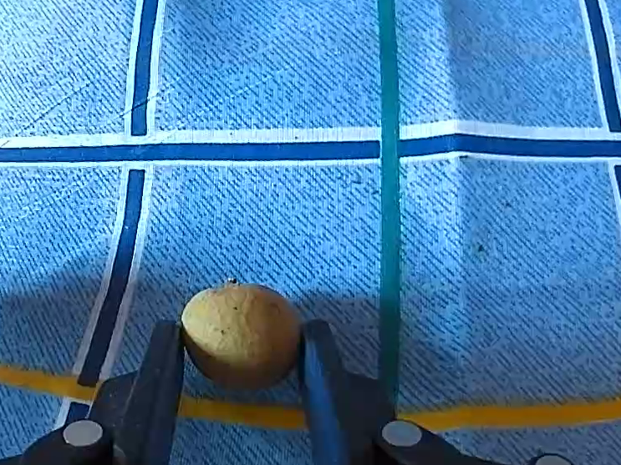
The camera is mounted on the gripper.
For the small yellow fruit near x=241, y=335, the width is 2.6 centimeters.
The real-world distance between the small yellow fruit near x=241, y=335 and the blue cloth near x=314, y=62 is approximately 8.8 centimeters.
